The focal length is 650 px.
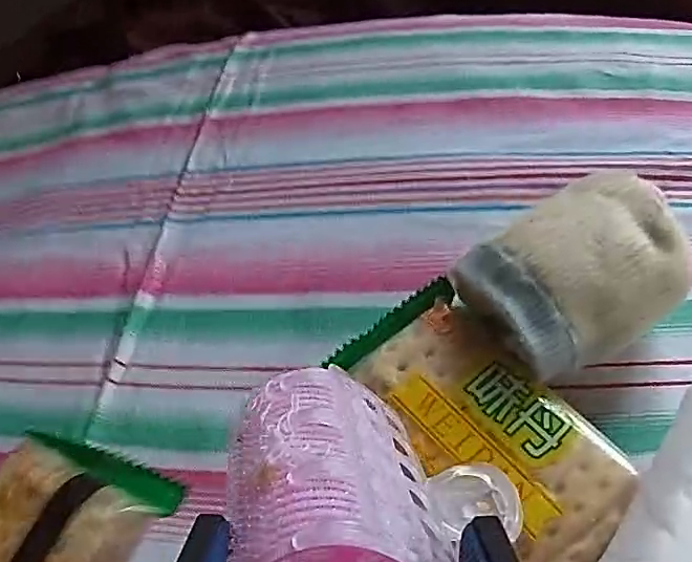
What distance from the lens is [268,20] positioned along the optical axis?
1.819 ft

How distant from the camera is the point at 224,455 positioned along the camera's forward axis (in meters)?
0.18

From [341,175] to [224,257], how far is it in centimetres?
5.5

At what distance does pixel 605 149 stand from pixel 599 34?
0.10 m

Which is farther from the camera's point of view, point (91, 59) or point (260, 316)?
point (91, 59)

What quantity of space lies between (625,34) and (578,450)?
239mm

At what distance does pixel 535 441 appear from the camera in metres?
0.16

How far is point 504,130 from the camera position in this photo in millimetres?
258

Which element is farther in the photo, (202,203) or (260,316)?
(202,203)

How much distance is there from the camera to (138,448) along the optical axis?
0.19 meters

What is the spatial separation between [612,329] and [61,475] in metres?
0.15

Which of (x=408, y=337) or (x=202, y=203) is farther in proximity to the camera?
(x=202, y=203)

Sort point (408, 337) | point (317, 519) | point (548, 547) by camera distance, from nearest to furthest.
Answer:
point (317, 519) → point (548, 547) → point (408, 337)

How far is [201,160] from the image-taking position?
26.8 cm

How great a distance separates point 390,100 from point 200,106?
0.298 feet

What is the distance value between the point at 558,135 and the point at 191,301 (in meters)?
0.16

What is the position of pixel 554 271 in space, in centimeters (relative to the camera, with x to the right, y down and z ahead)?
(5.7, -0.4, 17.1)

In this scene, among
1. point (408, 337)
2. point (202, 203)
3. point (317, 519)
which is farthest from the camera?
point (202, 203)

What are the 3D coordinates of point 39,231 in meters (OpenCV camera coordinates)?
(-0.139, -0.026, 0.271)

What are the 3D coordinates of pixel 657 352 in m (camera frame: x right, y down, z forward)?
(0.098, 0.021, 0.186)

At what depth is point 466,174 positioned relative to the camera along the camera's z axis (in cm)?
24.2

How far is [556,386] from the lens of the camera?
0.625ft

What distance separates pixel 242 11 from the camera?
551 mm
